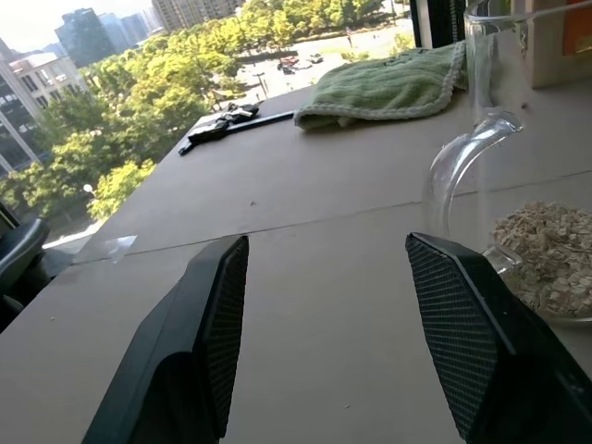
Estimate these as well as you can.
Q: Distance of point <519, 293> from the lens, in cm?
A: Approximately 17.0 centimetres.
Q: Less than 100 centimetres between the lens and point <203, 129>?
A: yes
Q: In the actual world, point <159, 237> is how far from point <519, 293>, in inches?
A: I get 12.6 inches.
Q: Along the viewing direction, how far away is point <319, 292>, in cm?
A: Maybe 21.8 centimetres.
